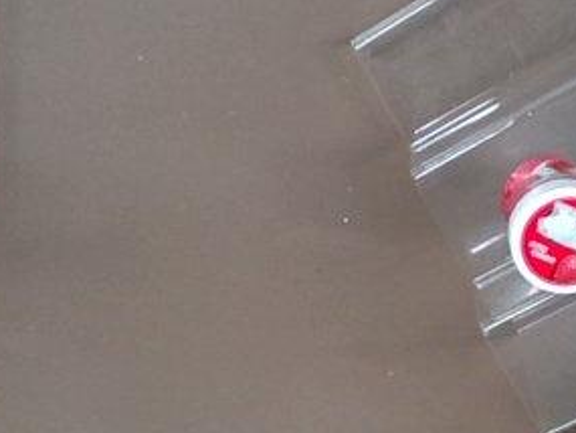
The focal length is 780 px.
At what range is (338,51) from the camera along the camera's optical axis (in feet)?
1.735

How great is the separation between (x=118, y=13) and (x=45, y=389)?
11.70 inches

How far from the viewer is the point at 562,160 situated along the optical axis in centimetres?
42.5

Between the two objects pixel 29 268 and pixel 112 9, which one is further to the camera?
pixel 29 268

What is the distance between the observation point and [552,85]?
509 millimetres

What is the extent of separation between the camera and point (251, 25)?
0.535 metres

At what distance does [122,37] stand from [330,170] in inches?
6.44

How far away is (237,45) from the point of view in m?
0.541

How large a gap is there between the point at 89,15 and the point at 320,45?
154 millimetres

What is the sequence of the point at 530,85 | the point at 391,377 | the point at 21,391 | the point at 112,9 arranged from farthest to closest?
the point at 21,391 > the point at 391,377 > the point at 112,9 > the point at 530,85

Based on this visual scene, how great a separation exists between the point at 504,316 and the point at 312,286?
20.3cm

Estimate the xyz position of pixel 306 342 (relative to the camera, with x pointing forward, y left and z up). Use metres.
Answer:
(0.590, -0.015, -0.096)

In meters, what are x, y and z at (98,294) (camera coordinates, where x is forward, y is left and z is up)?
(0.609, 0.140, -0.060)

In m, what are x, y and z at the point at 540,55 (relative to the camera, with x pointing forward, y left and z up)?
(0.505, -0.166, 0.106)

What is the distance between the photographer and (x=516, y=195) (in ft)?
1.333

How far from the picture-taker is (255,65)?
1.777ft

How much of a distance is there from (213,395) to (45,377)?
133 mm

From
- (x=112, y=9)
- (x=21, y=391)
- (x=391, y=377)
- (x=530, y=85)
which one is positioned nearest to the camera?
(x=530, y=85)

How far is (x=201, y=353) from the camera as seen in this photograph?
607mm

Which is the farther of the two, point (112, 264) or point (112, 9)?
point (112, 264)

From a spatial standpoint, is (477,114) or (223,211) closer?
(477,114)

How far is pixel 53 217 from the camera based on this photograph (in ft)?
1.964

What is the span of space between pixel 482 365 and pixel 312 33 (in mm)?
268
